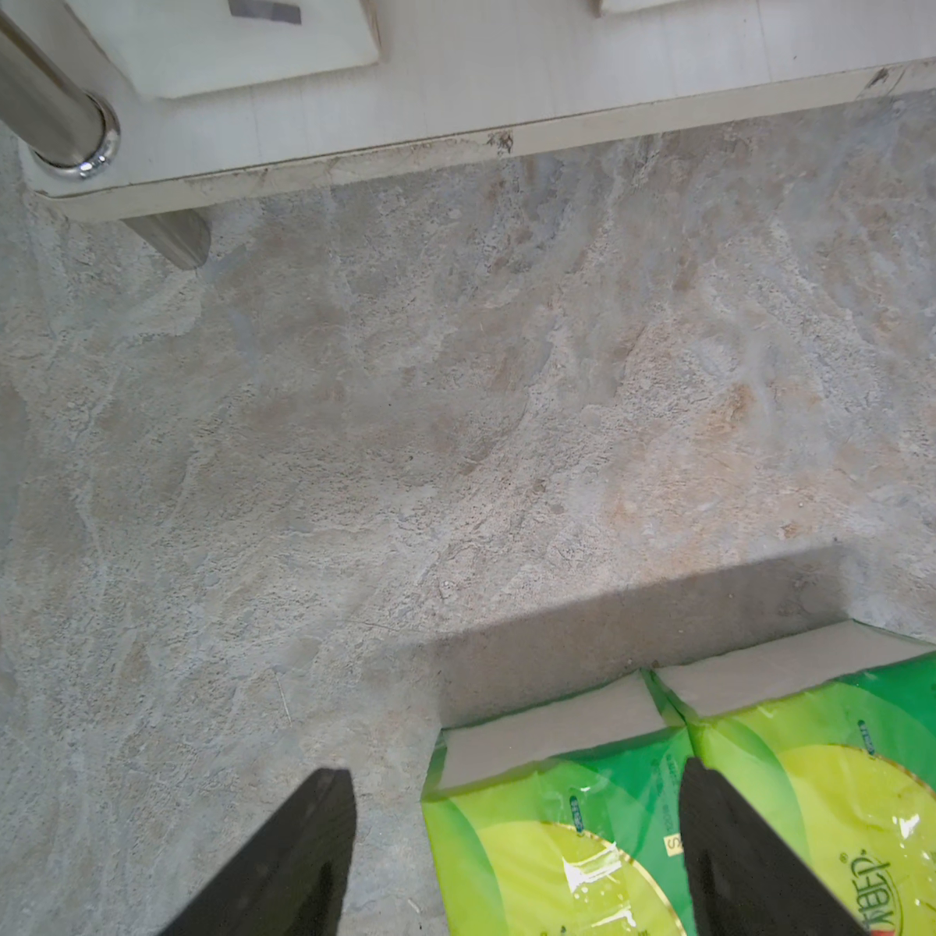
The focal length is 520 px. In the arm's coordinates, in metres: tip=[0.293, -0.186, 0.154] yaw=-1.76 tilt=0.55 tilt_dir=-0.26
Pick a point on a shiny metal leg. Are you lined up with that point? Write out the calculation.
Shiny metal leg: pixel (179, 232)
Going straight down, the gripper lands at: (511, 631)
Offset right in the image ≈ -0.141 m
Offset up in the image ≈ 0.162 m
Image right, in the arm's axes = (cos(yaw), sin(yaw)) = (cos(-1.76), sin(-1.76)) = (-0.188, -0.982)
Image up, in the arm's axes = (-sin(yaw), cos(yaw)) = (0.982, -0.188)
Move = offset right · image right + offset up · image up = -0.141 · (-0.188, -0.982) + 0.162 · (0.982, -0.188) = (0.186, 0.108) m
Goal = tip + move = (0.293, -0.186) + (0.186, 0.108) = (0.479, -0.078) m
Length of the move = √(0.186² + 0.108²) = 0.215 m
Lined up (within 0.02 m)? 0.215 ≥ 0.02, so no
